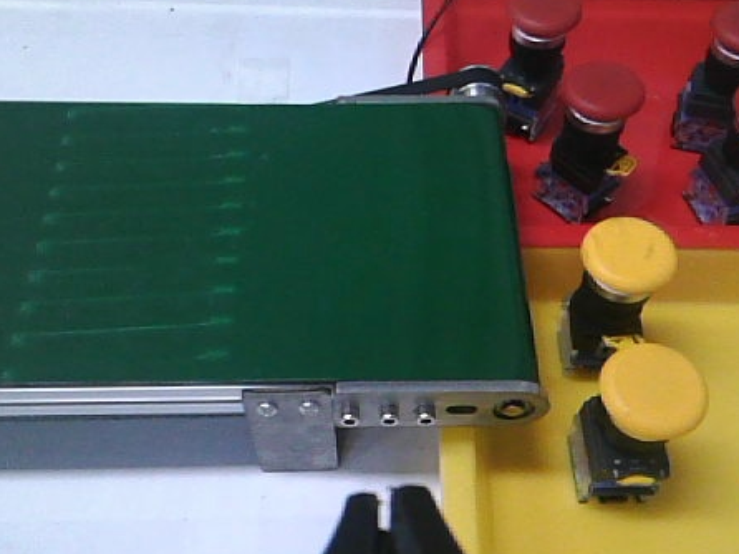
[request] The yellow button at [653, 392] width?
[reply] Best guess: 36mm.
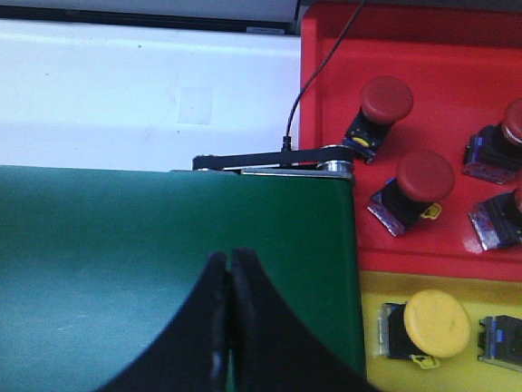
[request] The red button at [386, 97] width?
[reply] Best guess: 36mm.
